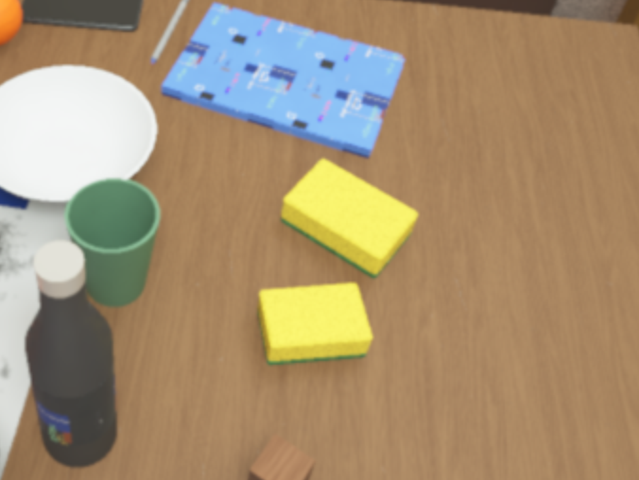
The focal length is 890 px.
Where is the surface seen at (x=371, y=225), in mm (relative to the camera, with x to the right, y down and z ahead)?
(45, -14, 830)

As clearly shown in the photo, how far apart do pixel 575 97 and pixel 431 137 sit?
182 millimetres

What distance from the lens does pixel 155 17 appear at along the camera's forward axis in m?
1.016

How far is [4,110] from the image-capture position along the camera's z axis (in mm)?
853

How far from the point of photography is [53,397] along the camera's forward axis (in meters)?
0.596

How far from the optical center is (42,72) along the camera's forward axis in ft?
2.855

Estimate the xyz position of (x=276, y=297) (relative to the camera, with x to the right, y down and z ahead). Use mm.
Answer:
(-38, 48, 769)

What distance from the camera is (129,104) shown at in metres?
0.877

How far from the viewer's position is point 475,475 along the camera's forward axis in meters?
0.740

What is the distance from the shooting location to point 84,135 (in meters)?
0.882

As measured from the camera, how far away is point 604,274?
2.886 ft

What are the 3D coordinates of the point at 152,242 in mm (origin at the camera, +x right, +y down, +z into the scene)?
(-137, 3, 722)

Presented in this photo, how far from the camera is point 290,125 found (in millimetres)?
923
